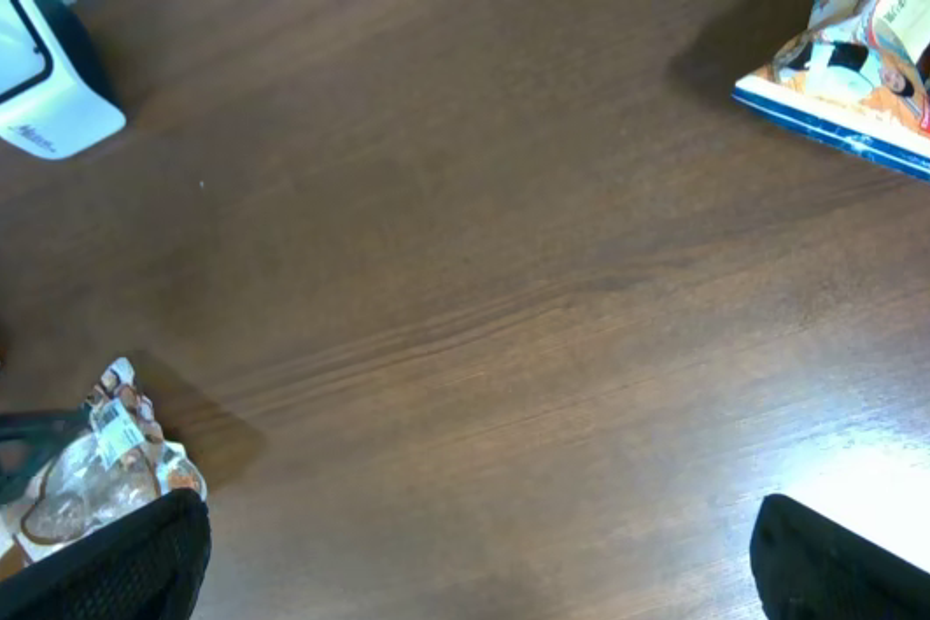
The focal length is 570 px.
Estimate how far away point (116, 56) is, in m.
0.514
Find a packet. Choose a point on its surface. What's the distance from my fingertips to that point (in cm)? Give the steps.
Where the fingertips would meet: at (477, 522), depth ≈ 9.5 cm
Packet: at (839, 90), depth ≈ 36.1 cm
Ahead = object depth − fingertip depth = 36.1 − 9.5 = 26.6 cm
Right of the fingertips ≈ 23.2 cm
Down from the fingertips ≈ -17.9 cm
Straight-line distance = √(ahead² + right² + down²) = √(26.6² + 23.2² + (-17.9)²) = 39.6 cm
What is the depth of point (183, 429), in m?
0.490
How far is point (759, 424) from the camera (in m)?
0.427
